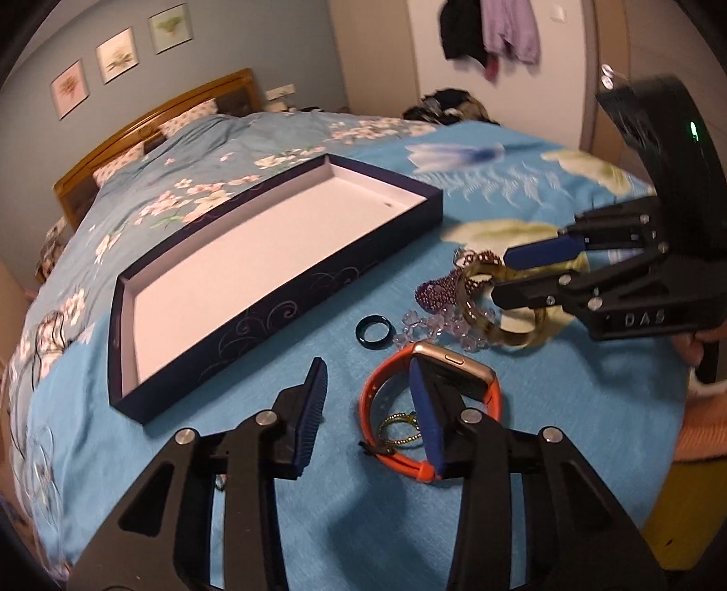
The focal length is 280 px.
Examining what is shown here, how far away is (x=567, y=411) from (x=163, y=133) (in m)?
2.30

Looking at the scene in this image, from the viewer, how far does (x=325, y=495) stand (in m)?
0.11

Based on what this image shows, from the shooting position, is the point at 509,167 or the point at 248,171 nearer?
the point at 509,167

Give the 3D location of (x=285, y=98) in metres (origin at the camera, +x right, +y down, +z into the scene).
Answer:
(-0.697, -1.663, 1.896)

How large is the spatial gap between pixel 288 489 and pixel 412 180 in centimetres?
25.1

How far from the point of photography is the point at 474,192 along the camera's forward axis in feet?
0.88

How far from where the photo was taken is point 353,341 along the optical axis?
167mm

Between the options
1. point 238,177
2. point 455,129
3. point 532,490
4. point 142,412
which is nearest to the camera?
point 532,490

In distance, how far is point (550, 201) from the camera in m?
0.24

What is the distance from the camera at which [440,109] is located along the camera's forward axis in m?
1.36

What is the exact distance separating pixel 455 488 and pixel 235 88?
2.41 meters

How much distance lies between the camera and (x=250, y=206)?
0.966 feet

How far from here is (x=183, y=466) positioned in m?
0.05

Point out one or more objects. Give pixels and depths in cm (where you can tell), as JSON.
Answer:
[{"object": "white floor", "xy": [250, 257], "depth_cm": 24.2}, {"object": "gold case", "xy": [448, 363], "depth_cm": 12.5}, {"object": "blue floral bedspread", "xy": [590, 409], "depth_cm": 10.7}, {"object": "dark ring", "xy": [373, 329]}, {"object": "purple bead string", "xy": [438, 291]}, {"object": "small gold chain", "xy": [397, 428]}]

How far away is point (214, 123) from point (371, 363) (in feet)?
6.38

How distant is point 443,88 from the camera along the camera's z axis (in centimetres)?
146.2

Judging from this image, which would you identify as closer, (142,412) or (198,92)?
(142,412)

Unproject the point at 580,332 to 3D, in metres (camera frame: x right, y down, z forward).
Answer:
(0.137, 0.025, 0.140)
